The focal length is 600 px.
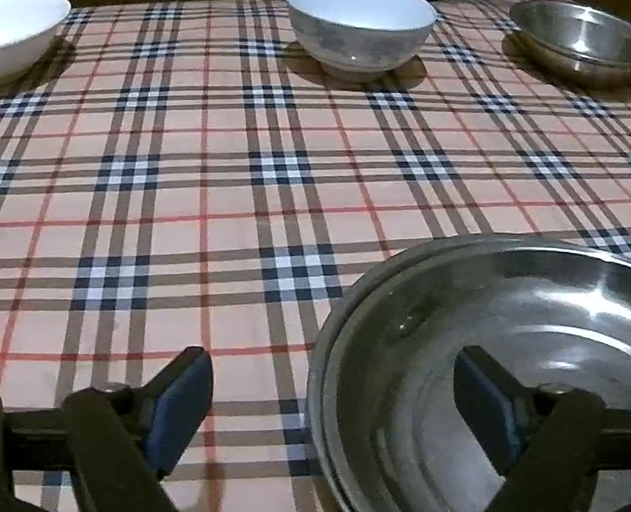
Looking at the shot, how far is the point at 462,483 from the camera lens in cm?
22.6

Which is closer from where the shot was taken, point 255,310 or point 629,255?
point 255,310

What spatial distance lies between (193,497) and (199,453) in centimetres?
2.1

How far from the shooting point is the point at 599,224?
376mm

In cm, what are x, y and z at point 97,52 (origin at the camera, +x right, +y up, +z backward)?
(-21.0, 19.1, -52.4)

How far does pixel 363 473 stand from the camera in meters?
0.208

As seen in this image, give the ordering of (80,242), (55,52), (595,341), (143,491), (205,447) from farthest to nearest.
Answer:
(55,52) > (80,242) > (595,341) > (205,447) > (143,491)

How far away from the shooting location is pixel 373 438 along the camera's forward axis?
0.234 m

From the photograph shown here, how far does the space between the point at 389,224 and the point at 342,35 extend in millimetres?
179

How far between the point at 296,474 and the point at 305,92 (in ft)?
1.115

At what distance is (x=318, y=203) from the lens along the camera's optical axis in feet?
1.223

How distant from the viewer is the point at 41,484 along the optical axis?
216mm

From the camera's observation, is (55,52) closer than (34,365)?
No

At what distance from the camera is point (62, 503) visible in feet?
0.689

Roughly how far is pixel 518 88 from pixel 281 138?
0.259m

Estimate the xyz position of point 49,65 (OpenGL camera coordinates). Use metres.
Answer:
(-0.249, 0.173, -0.499)

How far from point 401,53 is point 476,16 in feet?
0.920

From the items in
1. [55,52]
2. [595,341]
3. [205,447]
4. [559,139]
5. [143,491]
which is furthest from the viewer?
[55,52]

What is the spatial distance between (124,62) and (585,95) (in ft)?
1.472

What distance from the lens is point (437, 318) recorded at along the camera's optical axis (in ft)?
0.952

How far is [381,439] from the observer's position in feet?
0.775

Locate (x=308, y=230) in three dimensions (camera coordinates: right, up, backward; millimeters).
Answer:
(-4, 15, -351)

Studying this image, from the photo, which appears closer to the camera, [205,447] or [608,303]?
[205,447]
